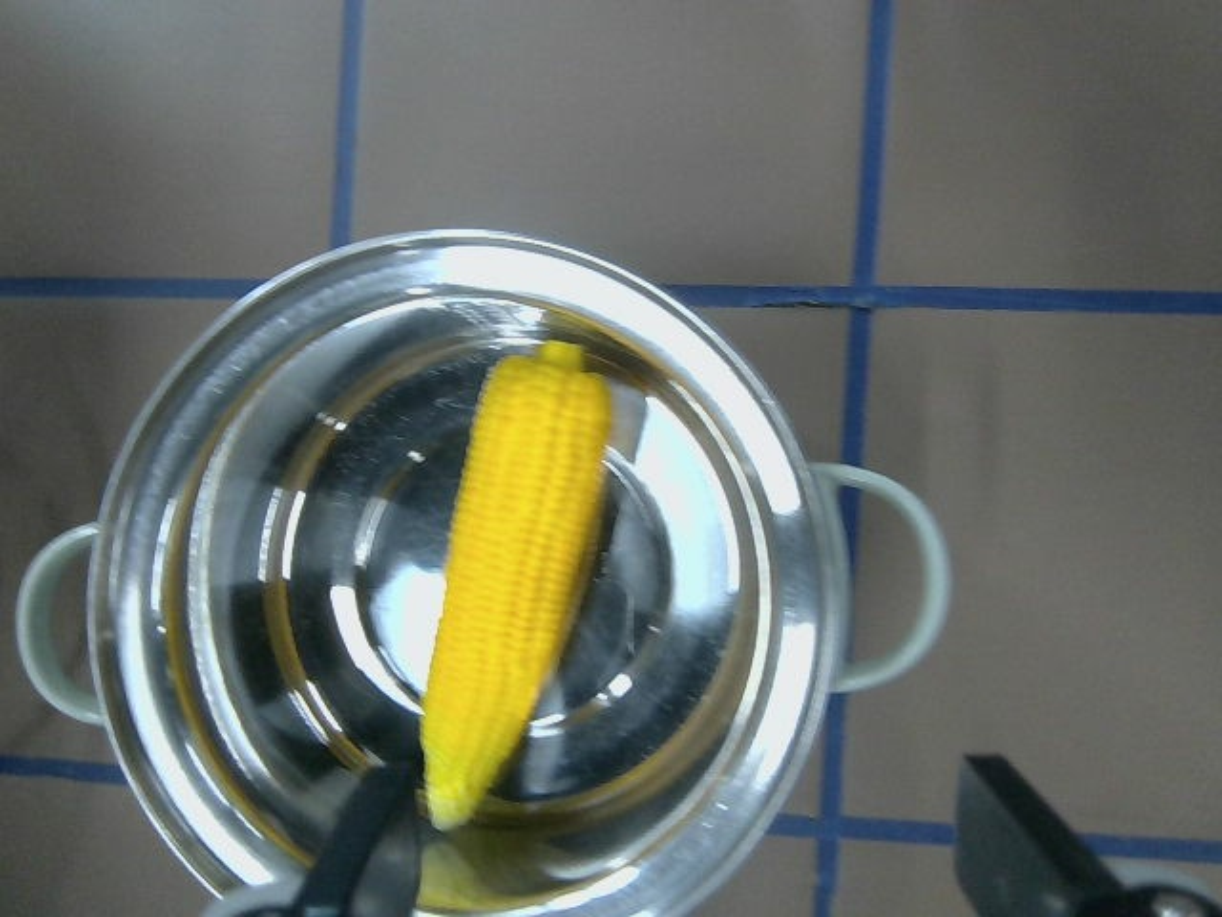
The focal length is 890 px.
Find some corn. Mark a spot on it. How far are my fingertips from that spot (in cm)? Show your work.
Where the fingertips would meet: pixel (681, 781), depth ~ 16.0 cm
Corn: pixel (518, 575), depth ~ 30.8 cm
Forward = object depth - fingertip depth = 30.8 - 16.0 = 14.8 cm
Right of the fingertips ~ -4.5 cm
Down from the fingertips ~ -1.8 cm
Total distance = sqrt(forward**2 + right**2 + down**2) = sqrt(14.8**2 + (-4.5)**2 + (-1.8)**2) = 15.6 cm
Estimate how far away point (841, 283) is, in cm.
39.5
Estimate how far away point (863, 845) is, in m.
0.393
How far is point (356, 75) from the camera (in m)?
0.417
